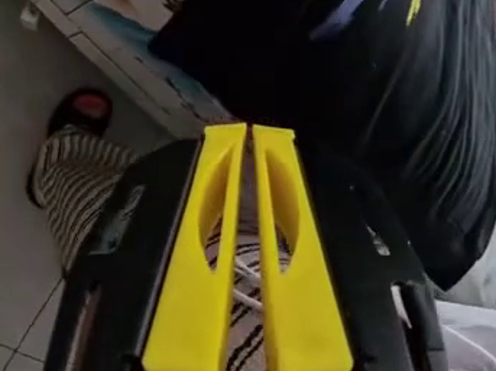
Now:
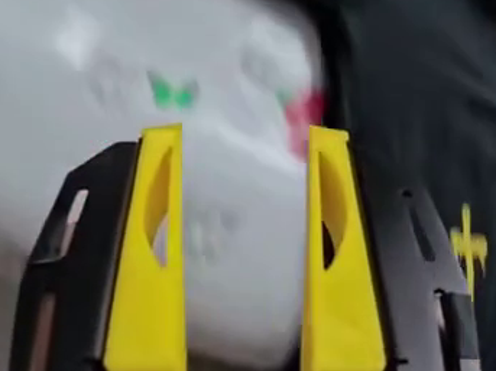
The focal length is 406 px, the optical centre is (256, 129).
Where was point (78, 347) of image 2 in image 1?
on the gripper
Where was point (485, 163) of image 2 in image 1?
out of view
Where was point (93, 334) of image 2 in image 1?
on the gripper
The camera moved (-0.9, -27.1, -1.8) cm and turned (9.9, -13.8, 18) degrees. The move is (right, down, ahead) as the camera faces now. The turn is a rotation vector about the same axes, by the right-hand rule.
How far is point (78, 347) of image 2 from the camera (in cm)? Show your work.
Same point in image 1: it moves with the camera, so can't triangulate
Estimated depth ≈ 6.2 cm
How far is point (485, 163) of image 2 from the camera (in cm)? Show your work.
Same point in image 1: out of view, so can't triangulate
Estimated depth ≈ 39.8 cm
